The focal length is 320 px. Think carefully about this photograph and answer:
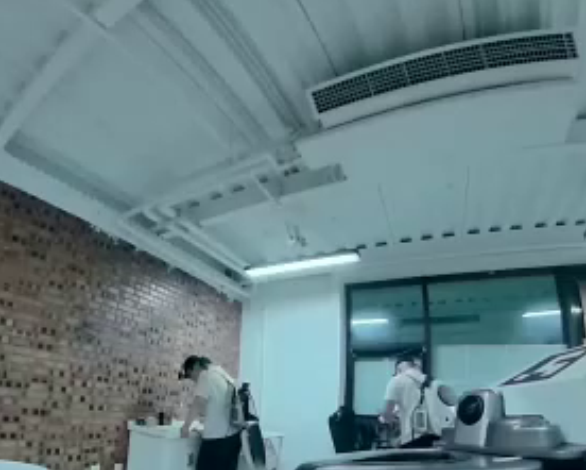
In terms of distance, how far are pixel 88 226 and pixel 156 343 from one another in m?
1.258

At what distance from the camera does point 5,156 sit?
1783mm

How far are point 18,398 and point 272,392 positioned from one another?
289.0 cm

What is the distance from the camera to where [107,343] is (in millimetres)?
2188

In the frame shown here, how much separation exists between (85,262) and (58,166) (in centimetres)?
86.2

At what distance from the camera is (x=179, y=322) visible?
10.135ft

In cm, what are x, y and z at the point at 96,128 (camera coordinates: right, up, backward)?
(-132.7, 85.3, -209.6)

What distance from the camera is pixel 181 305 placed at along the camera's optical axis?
3.179m

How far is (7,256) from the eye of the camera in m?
1.625

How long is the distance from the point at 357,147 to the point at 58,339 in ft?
7.743

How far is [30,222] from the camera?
6.116ft

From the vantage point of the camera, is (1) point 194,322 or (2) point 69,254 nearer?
(2) point 69,254

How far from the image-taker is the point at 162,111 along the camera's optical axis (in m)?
2.106

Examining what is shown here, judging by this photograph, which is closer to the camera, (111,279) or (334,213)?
(111,279)

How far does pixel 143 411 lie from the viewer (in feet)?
7.620

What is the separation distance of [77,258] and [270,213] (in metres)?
1.835

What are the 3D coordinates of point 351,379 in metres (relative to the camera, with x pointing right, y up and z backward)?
(0.763, -1.644, -3.649)

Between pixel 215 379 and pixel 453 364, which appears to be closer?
pixel 215 379

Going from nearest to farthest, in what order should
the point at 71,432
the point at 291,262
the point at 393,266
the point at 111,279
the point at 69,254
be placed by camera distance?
the point at 71,432 → the point at 69,254 → the point at 111,279 → the point at 291,262 → the point at 393,266

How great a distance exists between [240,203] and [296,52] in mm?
1371

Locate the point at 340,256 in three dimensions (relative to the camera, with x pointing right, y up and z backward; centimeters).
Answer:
(44.1, -18.8, -311.6)

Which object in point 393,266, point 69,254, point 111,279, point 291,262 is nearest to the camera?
point 69,254

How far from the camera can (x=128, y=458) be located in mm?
1992
